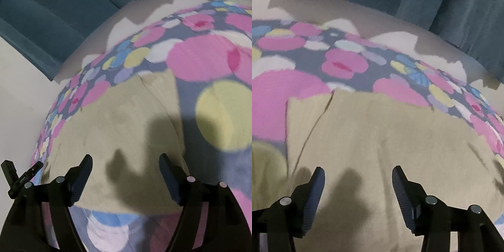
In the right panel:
The spot at column 317, row 225 and the beige knitted sweater at column 383, row 143: how much farther off is the second one? Answer in cm.
=> Approximately 11.8 cm.
The spot at column 402, row 185 and the spot at column 307, row 127: how much farther off is the second one? Answer in cm.
=> Approximately 9.2 cm.
The spot at column 362, row 155 and the spot at column 356, row 55: how much farther off is the second one? Answer in cm.
=> Approximately 24.6 cm.
The spot at column 359, row 209 and the spot at column 387, row 191: how much farther off is the second one? Answer in cm.
=> Approximately 3.1 cm.
Give me the depth of the flower-patterned bedspread at column 266, row 102. Answer in cm.
=> Approximately 18.9 cm.
Compute the norm of the vector from the beige knitted sweater at column 383, row 143 to the flower-patterned bedspread at column 266, row 102. Answer in cm.
=> Approximately 18.3 cm.
Distance between the spot at column 317, row 225 and the spot at column 362, row 155 please
Answer in cm.
=> Approximately 10.4 cm.
